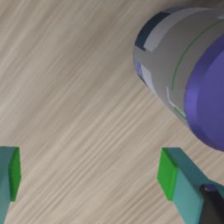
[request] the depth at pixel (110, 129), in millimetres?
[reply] It's 258 mm away.
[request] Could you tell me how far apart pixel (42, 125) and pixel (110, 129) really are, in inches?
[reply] Just about 2.6 in.
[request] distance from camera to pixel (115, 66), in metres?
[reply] Roughly 0.233 m from the viewpoint.
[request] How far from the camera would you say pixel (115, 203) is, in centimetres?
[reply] 29.9 cm or so.
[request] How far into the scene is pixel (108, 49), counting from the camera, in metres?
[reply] Close to 0.225 m.
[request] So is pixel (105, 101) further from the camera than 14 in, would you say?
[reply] no
